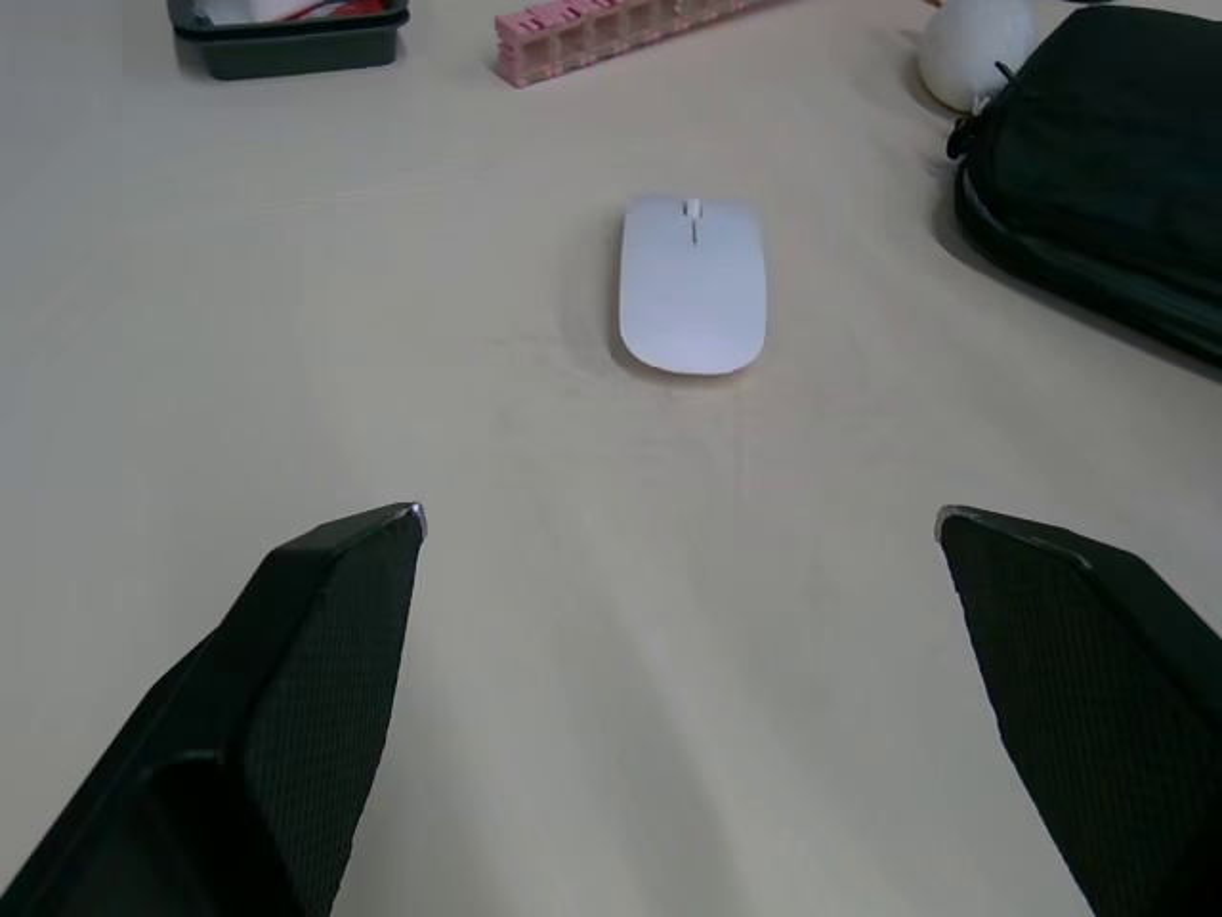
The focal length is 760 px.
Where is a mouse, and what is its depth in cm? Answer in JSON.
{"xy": [692, 285], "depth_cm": 28.5}
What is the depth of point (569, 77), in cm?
42.2
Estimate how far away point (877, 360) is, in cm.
27.6
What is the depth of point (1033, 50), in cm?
40.5
